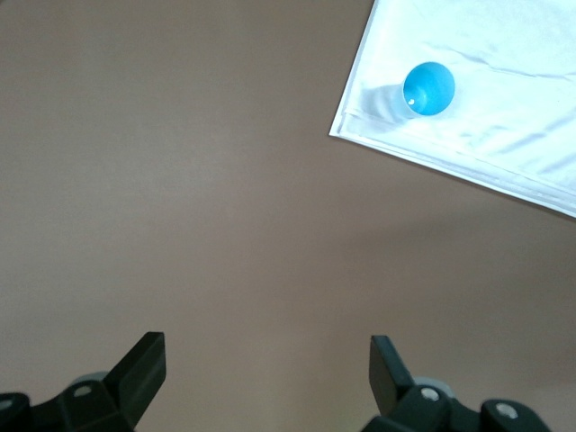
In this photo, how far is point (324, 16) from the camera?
0.562 metres

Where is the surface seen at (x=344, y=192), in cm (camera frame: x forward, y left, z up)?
(59.8, -9.1, 4.7)

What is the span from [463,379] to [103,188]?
735mm

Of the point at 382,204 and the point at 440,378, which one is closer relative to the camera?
the point at 382,204

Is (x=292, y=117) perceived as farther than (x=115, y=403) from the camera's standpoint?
Yes

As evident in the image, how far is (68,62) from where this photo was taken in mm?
579

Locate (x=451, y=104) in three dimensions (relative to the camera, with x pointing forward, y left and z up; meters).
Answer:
(0.574, -0.266, 0.190)

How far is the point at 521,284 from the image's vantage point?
614 mm

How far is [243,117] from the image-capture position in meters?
0.585

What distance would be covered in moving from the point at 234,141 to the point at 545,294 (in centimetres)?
61.1

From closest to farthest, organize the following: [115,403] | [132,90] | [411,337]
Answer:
[115,403]
[132,90]
[411,337]

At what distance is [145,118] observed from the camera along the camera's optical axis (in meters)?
0.588

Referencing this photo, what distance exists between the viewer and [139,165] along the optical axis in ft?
1.964

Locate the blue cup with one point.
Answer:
(427, 90)

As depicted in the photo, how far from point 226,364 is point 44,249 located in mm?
389

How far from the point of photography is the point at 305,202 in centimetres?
60.2

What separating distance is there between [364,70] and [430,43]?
114 millimetres

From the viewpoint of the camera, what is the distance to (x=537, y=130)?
1.891 ft
